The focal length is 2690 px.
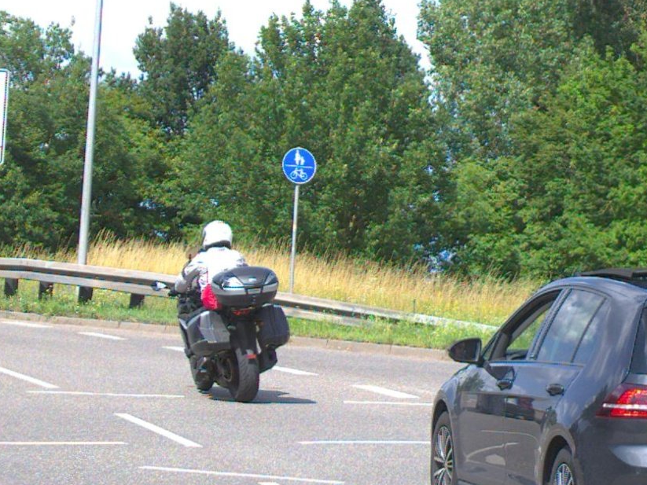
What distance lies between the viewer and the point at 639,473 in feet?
39.6

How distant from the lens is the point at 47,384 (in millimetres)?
25977

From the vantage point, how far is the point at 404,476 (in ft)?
60.1

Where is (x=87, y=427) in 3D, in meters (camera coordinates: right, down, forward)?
(-1.88, 1.47, 21.49)

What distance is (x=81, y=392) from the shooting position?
2503 cm

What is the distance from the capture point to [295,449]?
2009 cm

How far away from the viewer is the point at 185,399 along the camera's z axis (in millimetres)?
24869

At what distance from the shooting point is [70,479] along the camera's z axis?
56.6 ft

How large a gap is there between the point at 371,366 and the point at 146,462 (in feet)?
41.0

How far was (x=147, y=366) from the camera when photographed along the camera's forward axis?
96.1 feet

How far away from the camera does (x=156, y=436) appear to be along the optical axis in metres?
20.9

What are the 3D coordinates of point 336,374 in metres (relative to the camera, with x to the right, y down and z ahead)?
(0.15, 1.43, 29.39)

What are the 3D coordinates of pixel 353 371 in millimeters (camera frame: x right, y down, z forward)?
(336, 1432, 30117)
